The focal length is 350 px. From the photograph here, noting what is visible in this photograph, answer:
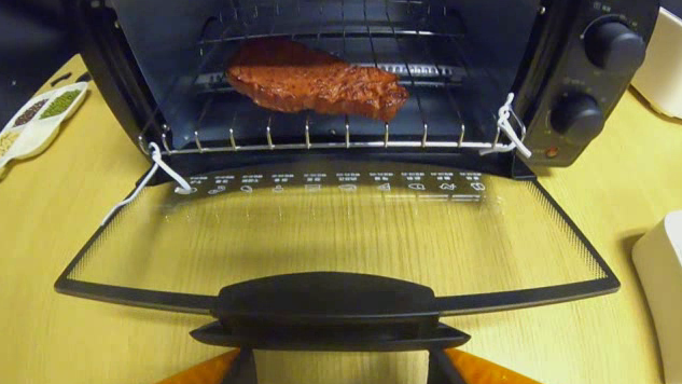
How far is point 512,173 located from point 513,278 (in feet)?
0.307

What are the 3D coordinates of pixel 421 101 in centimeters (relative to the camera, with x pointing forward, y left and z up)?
(27.1, -6.5, 8.4)

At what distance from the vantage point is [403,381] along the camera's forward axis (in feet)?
0.557

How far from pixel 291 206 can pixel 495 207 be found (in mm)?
149

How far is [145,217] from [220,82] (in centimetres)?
15.1

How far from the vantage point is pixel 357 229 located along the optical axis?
0.773 feet

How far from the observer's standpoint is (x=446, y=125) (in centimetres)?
25.2

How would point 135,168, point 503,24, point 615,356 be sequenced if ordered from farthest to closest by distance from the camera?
point 135,168, point 503,24, point 615,356

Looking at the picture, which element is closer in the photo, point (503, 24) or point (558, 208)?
point (503, 24)

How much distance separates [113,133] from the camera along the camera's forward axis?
31.4 centimetres

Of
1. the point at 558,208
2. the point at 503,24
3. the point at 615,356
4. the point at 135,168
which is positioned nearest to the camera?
the point at 615,356

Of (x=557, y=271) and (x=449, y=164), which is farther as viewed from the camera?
(x=449, y=164)

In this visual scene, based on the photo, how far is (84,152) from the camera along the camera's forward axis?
301mm

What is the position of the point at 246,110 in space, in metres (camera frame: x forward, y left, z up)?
(0.282, 0.079, 0.079)

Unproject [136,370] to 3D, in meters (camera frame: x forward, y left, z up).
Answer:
(0.175, 0.135, -0.132)

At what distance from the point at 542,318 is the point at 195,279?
8.98 inches

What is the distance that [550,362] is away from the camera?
16.2 centimetres

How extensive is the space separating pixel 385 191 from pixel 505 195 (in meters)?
0.094

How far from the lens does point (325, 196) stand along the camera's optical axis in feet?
0.831

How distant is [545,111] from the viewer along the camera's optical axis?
0.638ft

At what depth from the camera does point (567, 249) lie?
21.3 cm

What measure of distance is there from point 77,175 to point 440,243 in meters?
0.339
